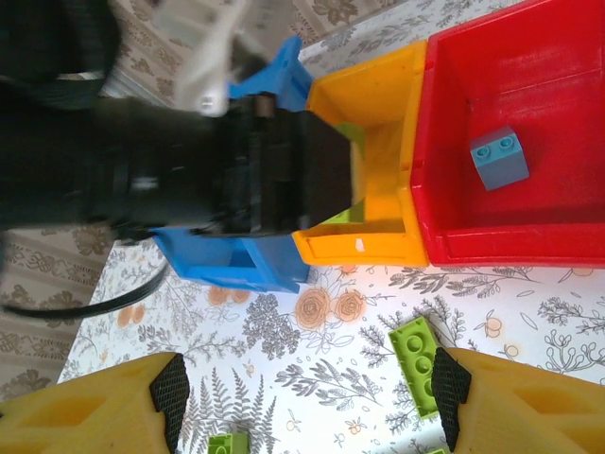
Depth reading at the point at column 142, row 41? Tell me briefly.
673 mm from the camera.

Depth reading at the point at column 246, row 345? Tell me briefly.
390 mm from the camera.

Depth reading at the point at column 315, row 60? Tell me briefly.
532 mm from the camera.

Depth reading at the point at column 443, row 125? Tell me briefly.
281 mm from the camera.

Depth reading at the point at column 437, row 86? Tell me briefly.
276 mm from the camera.

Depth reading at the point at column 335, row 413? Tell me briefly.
301 mm from the camera.

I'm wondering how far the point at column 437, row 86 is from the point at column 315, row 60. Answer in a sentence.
It comes to 302 mm.

